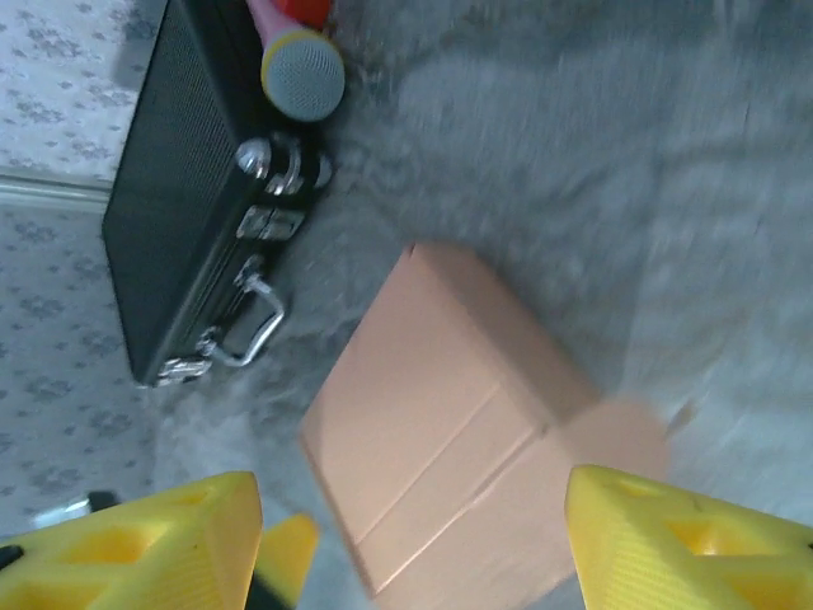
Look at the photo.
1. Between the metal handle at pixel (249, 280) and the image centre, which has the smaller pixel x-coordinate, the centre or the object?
The object
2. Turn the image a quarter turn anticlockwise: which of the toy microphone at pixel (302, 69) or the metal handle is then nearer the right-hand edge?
The metal handle
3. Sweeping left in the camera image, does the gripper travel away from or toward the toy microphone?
Toward
